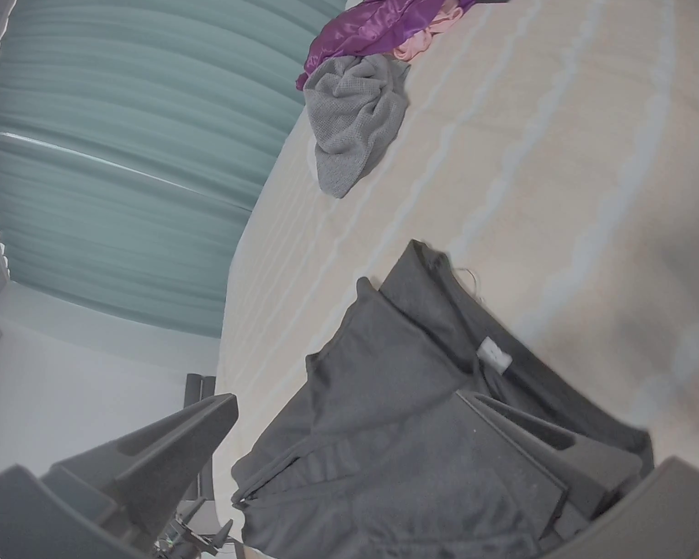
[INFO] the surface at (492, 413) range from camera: 0.067 meters
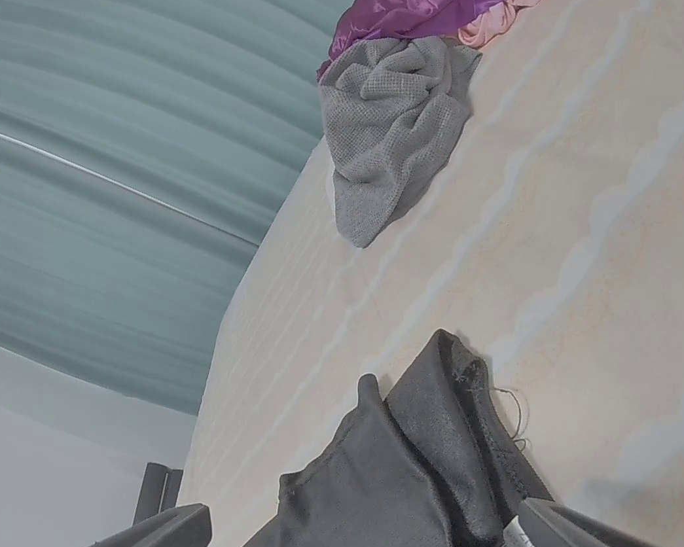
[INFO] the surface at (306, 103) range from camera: 1.392 meters
